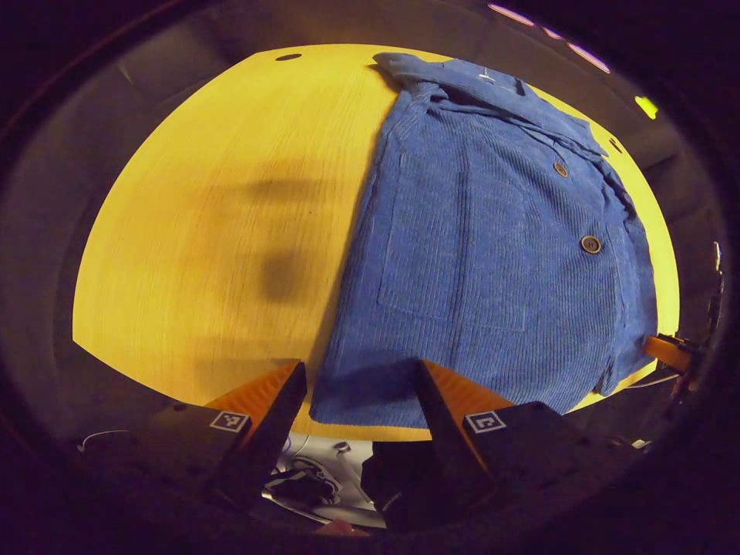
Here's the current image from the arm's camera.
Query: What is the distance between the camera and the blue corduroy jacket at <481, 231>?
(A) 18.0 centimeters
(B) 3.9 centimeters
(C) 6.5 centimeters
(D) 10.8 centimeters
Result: (A)
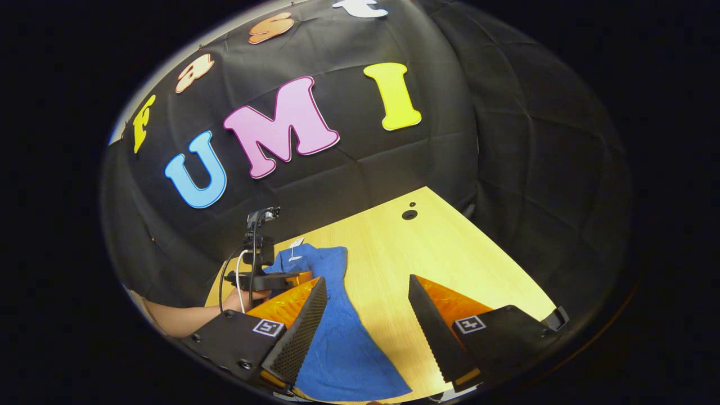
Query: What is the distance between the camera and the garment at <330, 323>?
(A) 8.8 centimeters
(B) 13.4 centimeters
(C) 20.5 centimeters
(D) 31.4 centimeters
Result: (D)
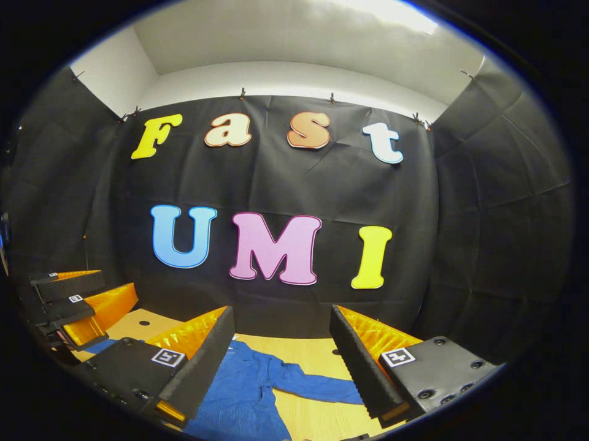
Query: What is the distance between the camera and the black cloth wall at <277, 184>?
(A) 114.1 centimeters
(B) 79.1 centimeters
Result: (B)
